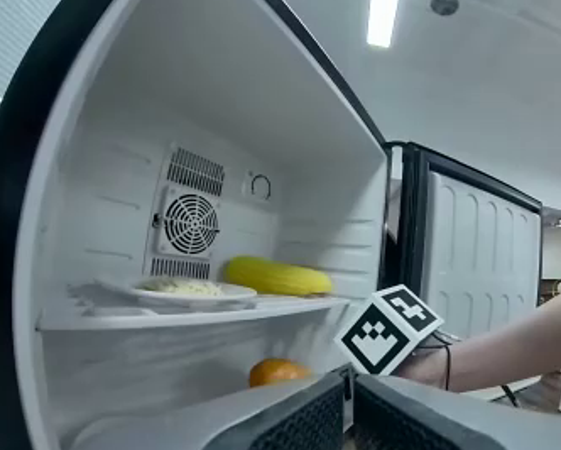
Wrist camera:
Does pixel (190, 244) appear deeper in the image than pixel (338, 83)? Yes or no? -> yes
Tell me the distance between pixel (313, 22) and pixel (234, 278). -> approx. 312.9 cm
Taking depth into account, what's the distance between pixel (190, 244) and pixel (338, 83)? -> approx. 27.4 cm
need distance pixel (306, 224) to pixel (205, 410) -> approx. 38.1 cm
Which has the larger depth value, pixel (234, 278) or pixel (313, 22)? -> pixel (313, 22)
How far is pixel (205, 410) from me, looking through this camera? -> approx. 7.5 cm
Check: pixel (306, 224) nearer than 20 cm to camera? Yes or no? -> no
